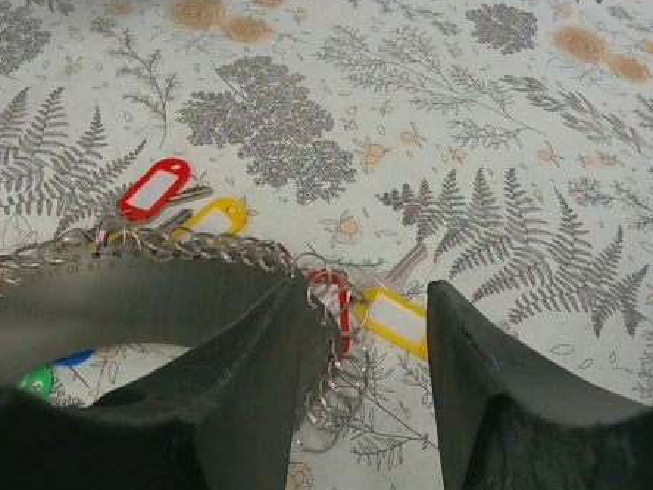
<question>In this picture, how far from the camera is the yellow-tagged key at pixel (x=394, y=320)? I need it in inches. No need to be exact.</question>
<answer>about 11 inches</answer>
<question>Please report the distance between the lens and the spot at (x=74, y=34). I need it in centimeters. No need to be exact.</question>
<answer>about 39 centimeters</answer>
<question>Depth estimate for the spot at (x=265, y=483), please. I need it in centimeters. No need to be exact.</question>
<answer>about 10 centimeters</answer>
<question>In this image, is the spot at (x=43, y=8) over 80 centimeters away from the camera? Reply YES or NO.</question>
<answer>NO</answer>
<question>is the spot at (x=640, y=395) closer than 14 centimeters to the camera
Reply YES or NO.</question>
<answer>NO</answer>
